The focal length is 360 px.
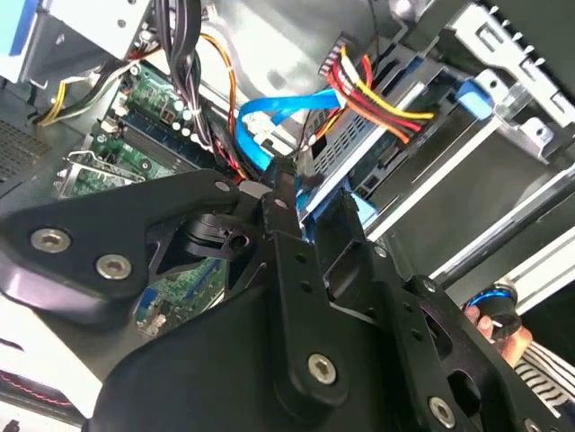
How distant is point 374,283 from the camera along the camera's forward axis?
10.0 centimetres

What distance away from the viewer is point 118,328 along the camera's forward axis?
0.067 meters

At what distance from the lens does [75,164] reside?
12.03 inches

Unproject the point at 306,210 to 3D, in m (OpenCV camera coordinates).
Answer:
(0.012, -0.002, 0.206)

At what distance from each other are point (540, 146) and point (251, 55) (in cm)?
22.2

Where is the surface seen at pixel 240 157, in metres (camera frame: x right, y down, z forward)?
(-0.033, -0.042, 0.264)

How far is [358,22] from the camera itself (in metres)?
0.285

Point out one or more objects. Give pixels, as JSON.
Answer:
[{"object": "blue cable", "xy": [283, 109]}]

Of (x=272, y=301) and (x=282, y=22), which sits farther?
(x=282, y=22)

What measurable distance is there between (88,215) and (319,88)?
0.270 meters

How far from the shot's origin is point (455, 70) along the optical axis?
16.4 cm

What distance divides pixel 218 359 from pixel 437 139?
6.19 inches

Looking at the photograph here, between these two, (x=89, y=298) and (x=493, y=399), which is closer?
(x=89, y=298)

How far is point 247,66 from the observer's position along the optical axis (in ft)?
0.992

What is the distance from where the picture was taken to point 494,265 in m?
0.191

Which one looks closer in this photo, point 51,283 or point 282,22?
point 51,283

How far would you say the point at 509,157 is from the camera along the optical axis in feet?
0.714
